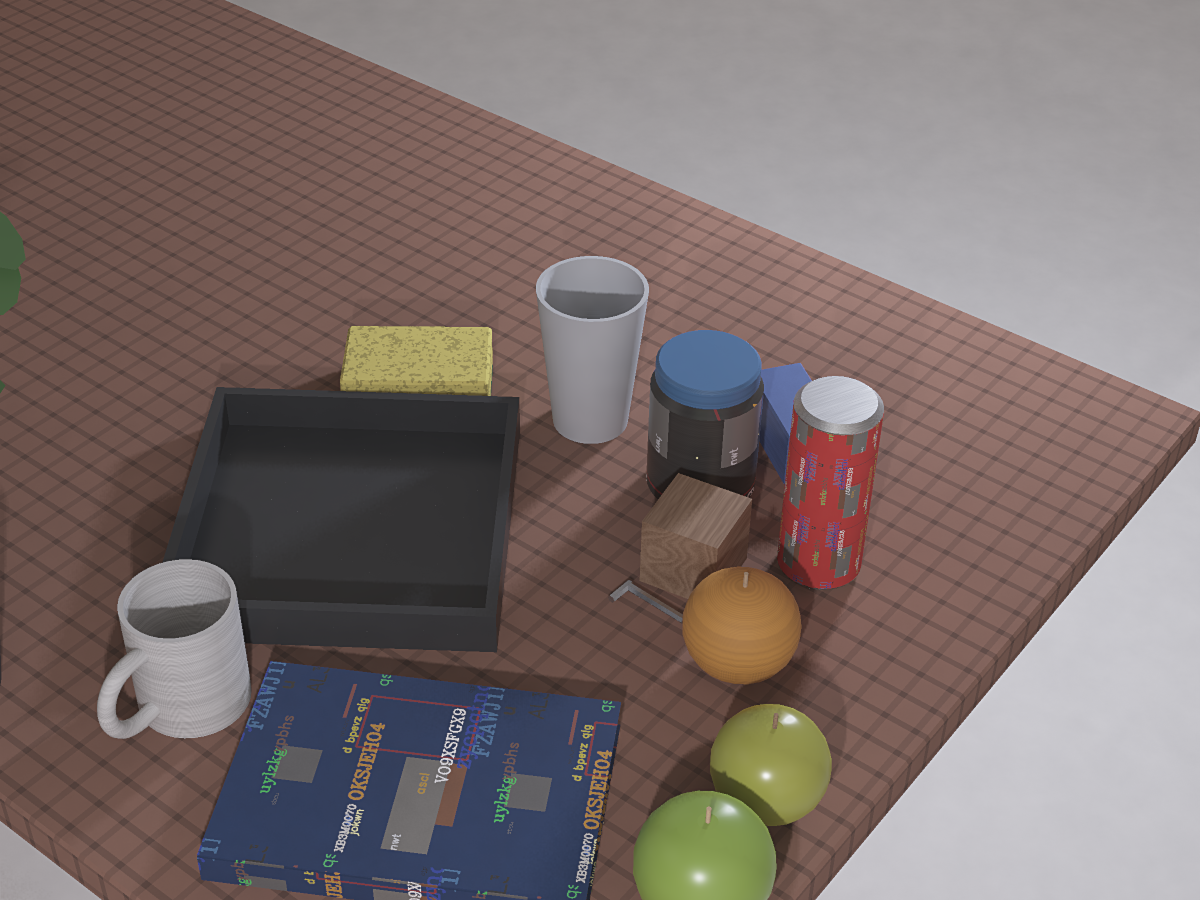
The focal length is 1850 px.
I'd like the distance from the camera to the sponge at column 418, row 360. Use centimeters. Reply in plain English.
Answer:
From the viewpoint of this photo, the sponge at column 418, row 360 is 126.7 cm away.
What's the distance to the cup at column 591, row 347 from the camera position (centimeters)? Reply in plain English.
Answer:
The cup at column 591, row 347 sits 119.3 cm from the camera.
Distance of pixel column 962, row 888 from the lens (centimeters)? Reply in plain English.
Answer:
Seen from the camera, pixel column 962, row 888 lies at a depth of 177.4 cm.
From where this photo was taken, how far away is the block at column 693, row 535 (centimeters)? Reply in plain English.
Answer:
The z-distance from the camera to the block at column 693, row 535 is 111.5 cm.
